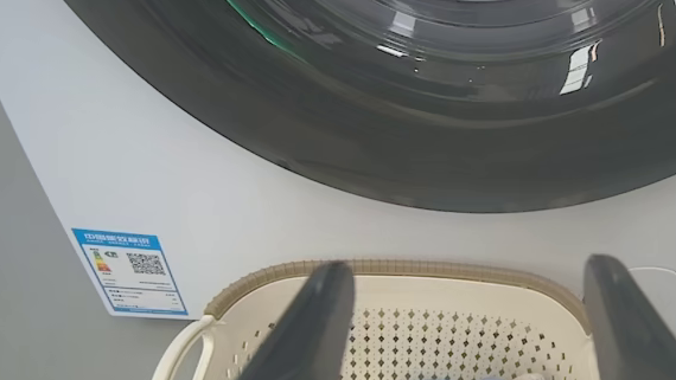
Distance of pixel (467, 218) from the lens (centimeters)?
43.7
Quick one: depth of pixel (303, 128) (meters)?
0.359
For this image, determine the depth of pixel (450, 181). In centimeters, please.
36.5
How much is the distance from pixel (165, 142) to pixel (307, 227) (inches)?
4.6
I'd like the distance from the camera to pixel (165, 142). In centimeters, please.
42.7
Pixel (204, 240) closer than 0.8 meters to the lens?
Yep
